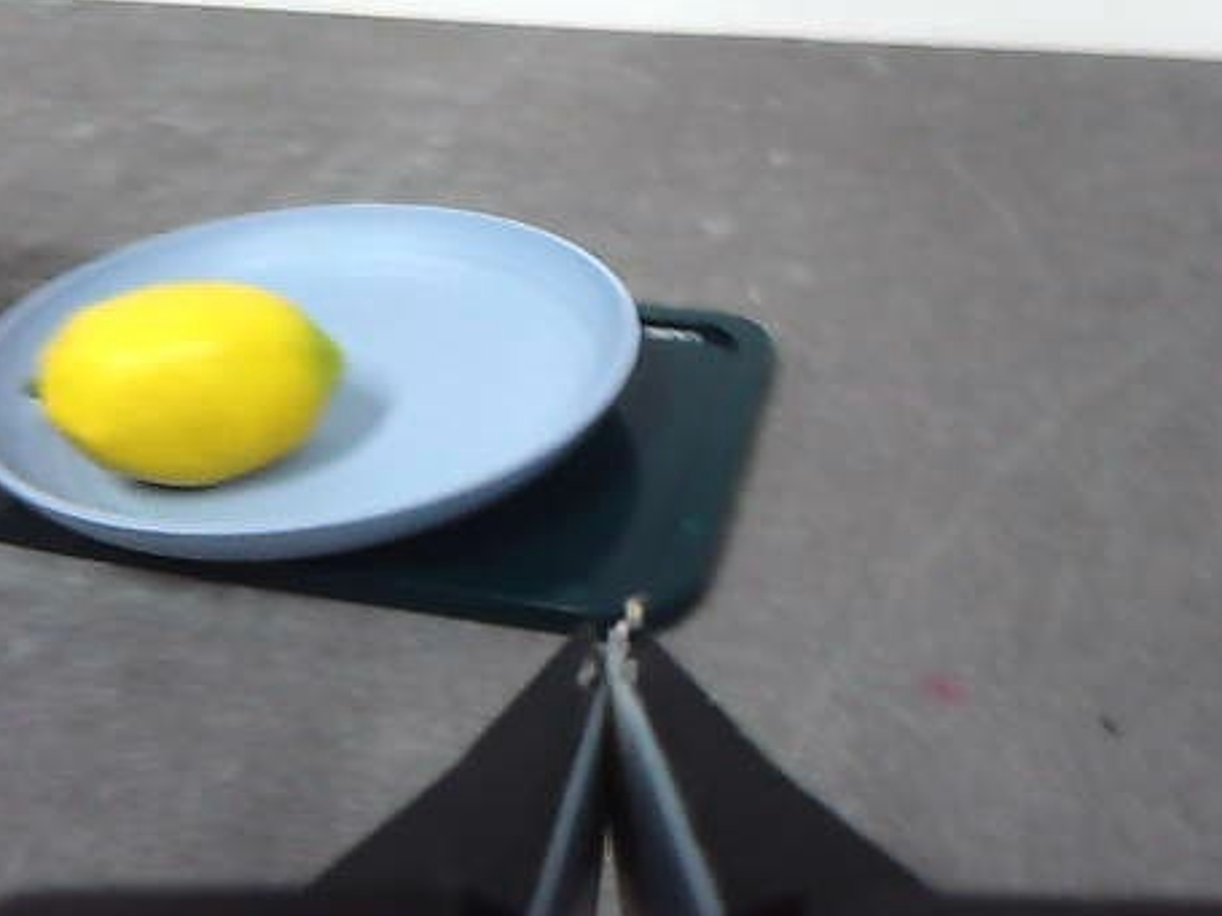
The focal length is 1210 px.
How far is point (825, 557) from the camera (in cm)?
33.3
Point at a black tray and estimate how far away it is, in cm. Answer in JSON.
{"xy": [627, 519], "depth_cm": 34.0}
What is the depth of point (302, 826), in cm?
26.1
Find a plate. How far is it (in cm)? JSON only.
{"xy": [490, 339], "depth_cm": 41.1}
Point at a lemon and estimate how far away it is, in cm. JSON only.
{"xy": [186, 385], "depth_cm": 32.0}
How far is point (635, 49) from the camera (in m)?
0.721
